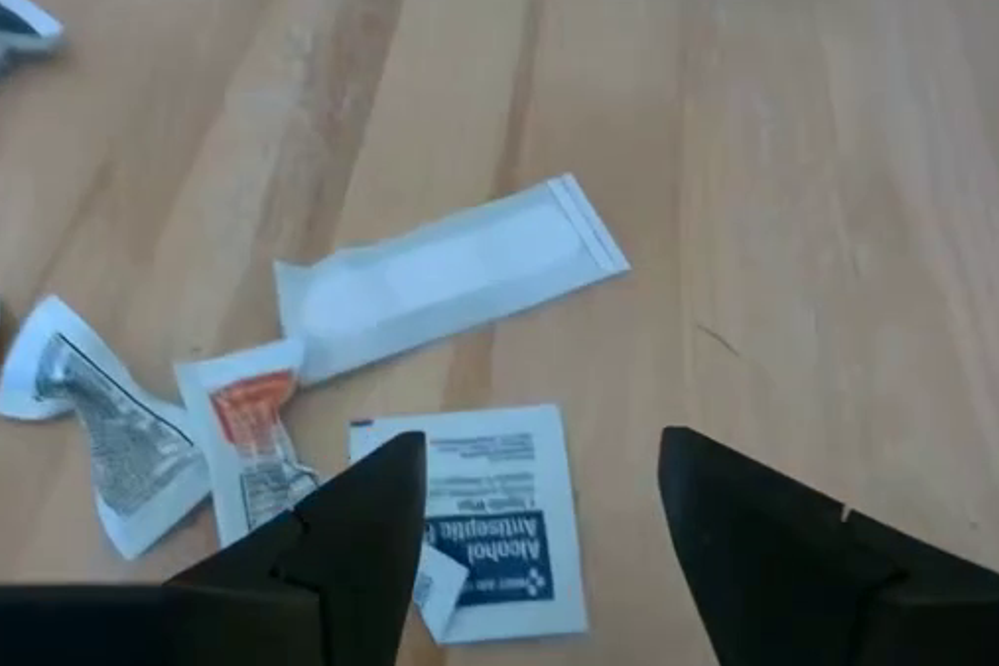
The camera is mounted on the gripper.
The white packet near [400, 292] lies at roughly 6.5 in from the camera.
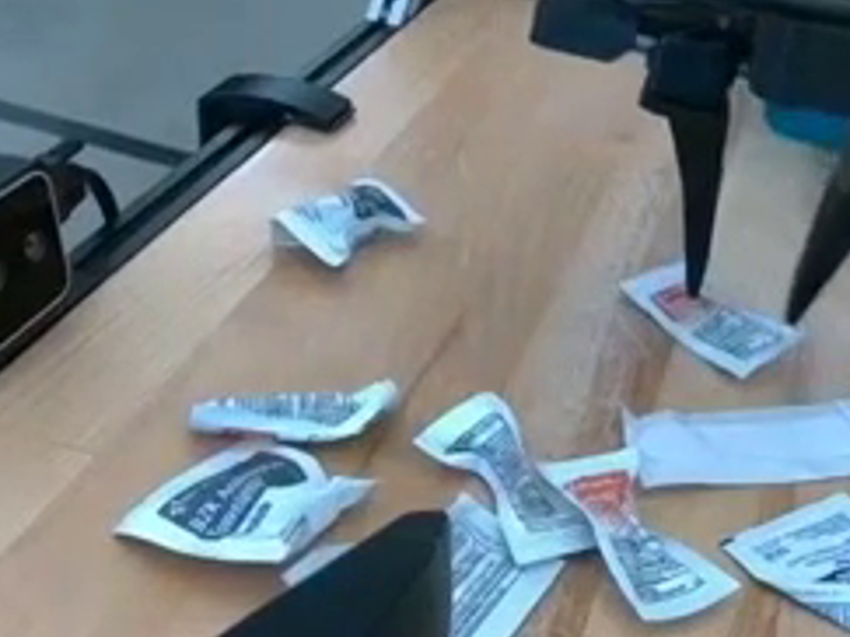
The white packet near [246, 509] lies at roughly 11.5 in from the camera.
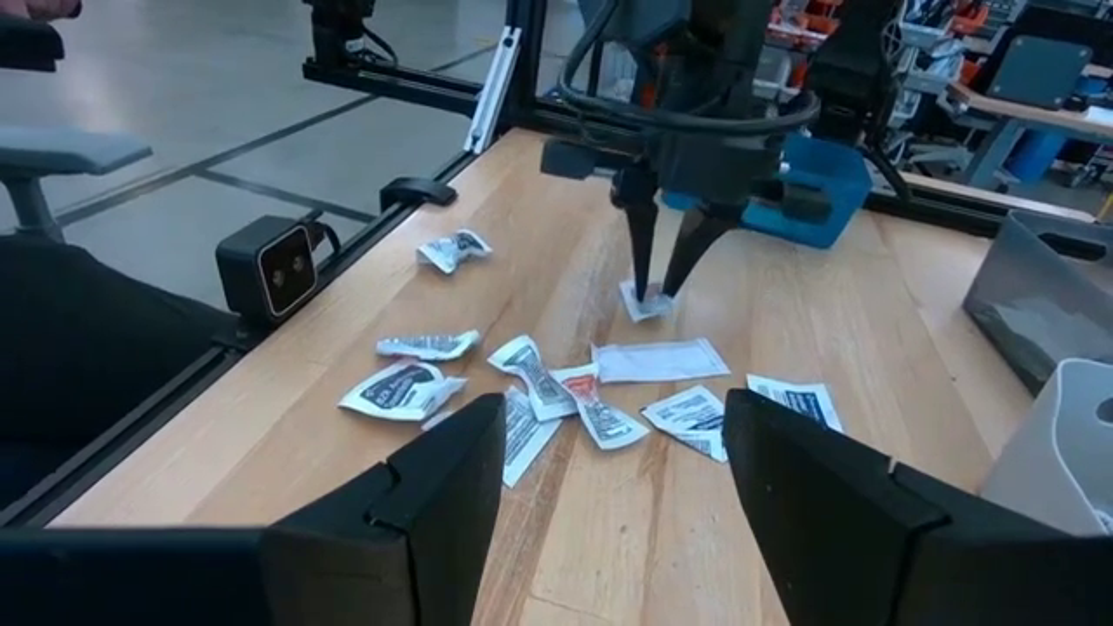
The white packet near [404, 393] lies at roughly 11.4 in from the camera.
